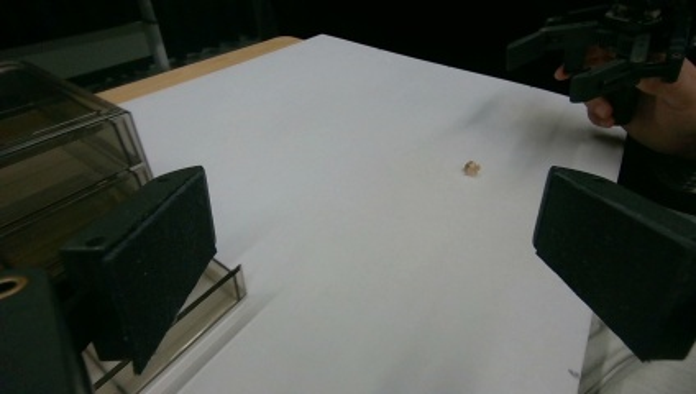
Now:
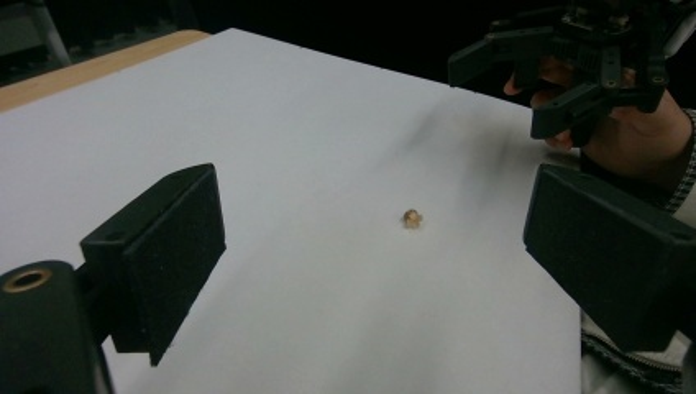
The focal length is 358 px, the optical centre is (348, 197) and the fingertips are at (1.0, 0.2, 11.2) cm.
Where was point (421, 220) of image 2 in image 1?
[478, 169]
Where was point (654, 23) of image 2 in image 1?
[680, 14]
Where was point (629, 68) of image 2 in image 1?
[662, 53]
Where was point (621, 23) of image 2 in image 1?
[653, 16]
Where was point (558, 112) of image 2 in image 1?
[592, 80]
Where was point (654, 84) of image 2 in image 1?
[673, 58]
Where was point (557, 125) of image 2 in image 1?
[590, 90]
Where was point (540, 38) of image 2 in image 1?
[587, 30]
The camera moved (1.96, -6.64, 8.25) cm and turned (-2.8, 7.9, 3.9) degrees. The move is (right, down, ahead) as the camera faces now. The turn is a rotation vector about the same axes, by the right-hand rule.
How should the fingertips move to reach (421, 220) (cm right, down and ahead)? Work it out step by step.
Same point in image 1: (478, 169)
Lens distortion: small
Corrected for the turn = (478, 169) rotated by (2.8, -7.9, -3.9) degrees = (422, 146)
Disparity in y = 146 - 220 = -74 px
Pixels from centre = 146 - 197 = -51 px
Depth = (focal length * move down - pixels from centre * move ahead) / disparity = (358 * (-6.64) - (-51) * 8.25) / (-74) = (-2377.12 - (-420.75)) / (-74) = -1956.37 / (-74) = 26.4 cm
Right of the camera = (x - centre x) * depth / focal length = (421 - 348) * 26.4 / 358 = 5.4 cm
Down from the camera = (y - centre y) * depth / focal length = (220 - 197) * 26.4 / 358 = 1.7 cm
From the fingertips = (right, down, depth) - fingertips = (5.4, 1.7, 26.4) - (1.0, 0.2, 11.2) = (4.4, 1.5, 15.2) cm
Between the fingers? no
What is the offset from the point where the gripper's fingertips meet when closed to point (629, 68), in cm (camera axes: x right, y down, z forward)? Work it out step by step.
Same point in image 1: (662, 53)
Lens distortion: small
Corrected for the turn = (662, 53) rotated by (2.8, -7.9, -3.9) degrees = (579, 30)
Disparity in x = 579 - 629 = -50 px
Pixels from centre = 579 - 348 = 231 px
Depth = (focal length * move right - pixels from centre * move ahead) / disparity = (358 * 1.96 - 231 * 8.25) / (-50) = (701.68 - 1905.75) / (-50) = -1204.07 / (-50) = 24.1 cm
Right of the camera ≈ 19.2 cm
Down from the camera ≈ -8.9 cm
From the fingertips = (right, down, depth) - fingertips = (19.2, -8.9, 24.1) - (1.0, 0.2, 11.2) = (18.2, -9.1, 12.9) cm
Between the fingers? no
